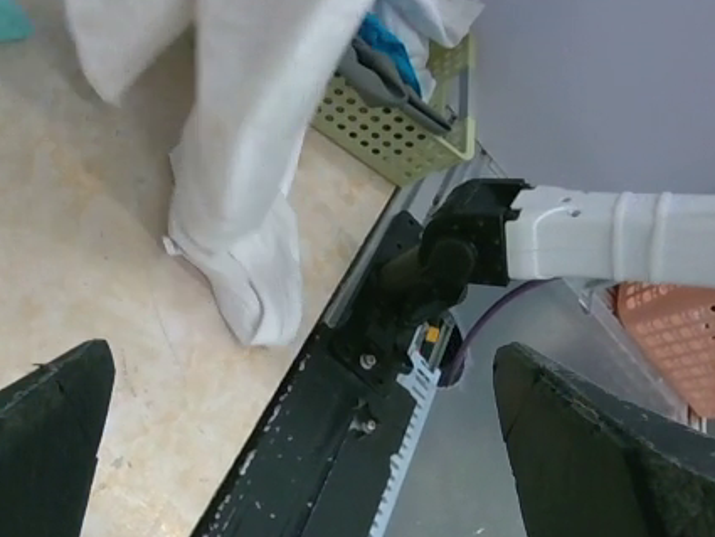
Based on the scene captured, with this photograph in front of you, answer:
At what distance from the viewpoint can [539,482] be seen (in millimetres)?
125

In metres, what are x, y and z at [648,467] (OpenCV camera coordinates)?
(0.037, 0.026, 0.088)

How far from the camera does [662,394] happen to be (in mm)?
929

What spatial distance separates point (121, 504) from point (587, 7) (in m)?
0.649

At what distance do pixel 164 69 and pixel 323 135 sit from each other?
17.2 centimetres

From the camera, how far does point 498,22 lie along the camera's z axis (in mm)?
749

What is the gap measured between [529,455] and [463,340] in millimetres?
538

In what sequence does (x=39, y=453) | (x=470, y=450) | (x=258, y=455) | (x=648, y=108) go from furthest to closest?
(x=648, y=108)
(x=470, y=450)
(x=258, y=455)
(x=39, y=453)

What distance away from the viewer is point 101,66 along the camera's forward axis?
1.314 feet

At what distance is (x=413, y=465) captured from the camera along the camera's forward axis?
0.555m

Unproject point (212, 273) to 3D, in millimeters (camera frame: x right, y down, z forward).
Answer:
(-106, 4, 475)

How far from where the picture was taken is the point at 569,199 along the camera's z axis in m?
0.495

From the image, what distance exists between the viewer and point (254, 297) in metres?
0.487

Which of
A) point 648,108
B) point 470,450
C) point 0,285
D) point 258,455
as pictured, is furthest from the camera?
point 648,108

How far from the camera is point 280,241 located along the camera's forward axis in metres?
0.519

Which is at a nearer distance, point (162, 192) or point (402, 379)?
point (162, 192)

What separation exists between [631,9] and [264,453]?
0.572 meters

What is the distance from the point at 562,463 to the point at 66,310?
361 mm

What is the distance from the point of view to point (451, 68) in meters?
0.743

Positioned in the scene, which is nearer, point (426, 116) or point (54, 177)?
point (54, 177)

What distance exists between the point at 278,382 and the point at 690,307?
1.941 feet

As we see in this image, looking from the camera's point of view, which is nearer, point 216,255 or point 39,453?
point 39,453

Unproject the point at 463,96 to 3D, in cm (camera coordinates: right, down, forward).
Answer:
(10.9, -17.9, 69.9)
